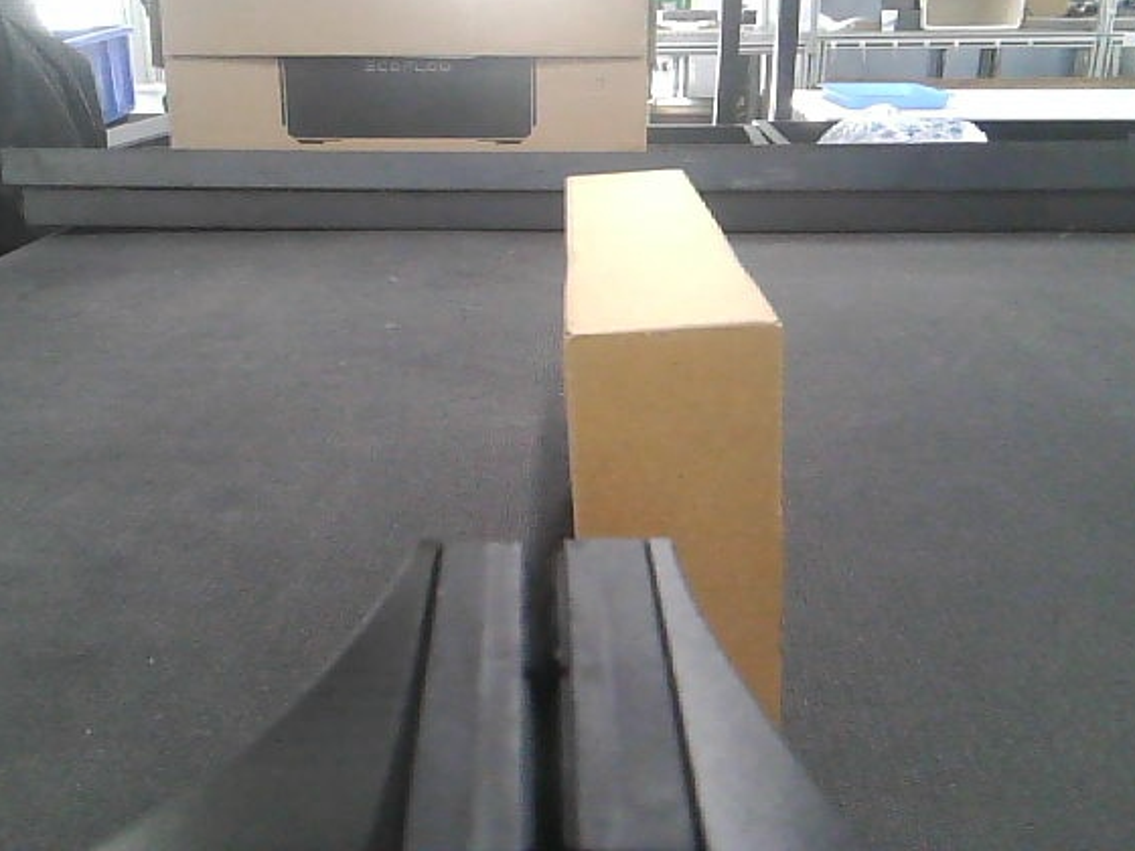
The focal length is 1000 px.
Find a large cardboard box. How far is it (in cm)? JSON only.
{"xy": [396, 31], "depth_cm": 98.7}
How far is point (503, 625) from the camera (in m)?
0.098
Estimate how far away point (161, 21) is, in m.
1.043
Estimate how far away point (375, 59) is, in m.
0.998
